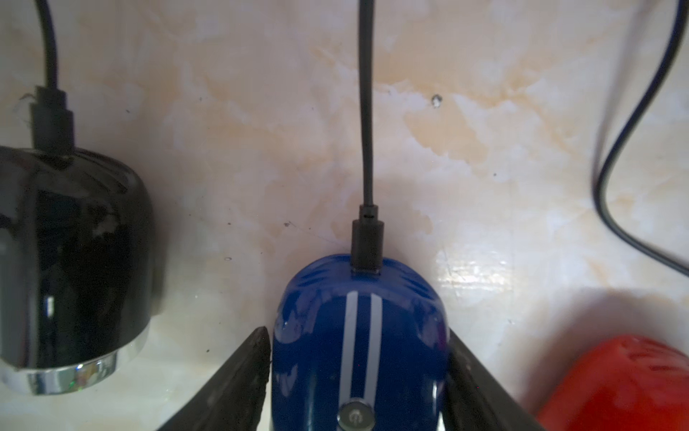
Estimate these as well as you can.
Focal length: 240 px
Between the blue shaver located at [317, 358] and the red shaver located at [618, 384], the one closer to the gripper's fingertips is the blue shaver.
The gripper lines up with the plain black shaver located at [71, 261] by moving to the left.
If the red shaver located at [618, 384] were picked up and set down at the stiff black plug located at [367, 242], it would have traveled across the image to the left.
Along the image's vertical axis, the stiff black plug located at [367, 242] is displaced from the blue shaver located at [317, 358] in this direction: up.
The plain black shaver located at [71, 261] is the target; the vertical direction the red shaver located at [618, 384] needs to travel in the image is up.
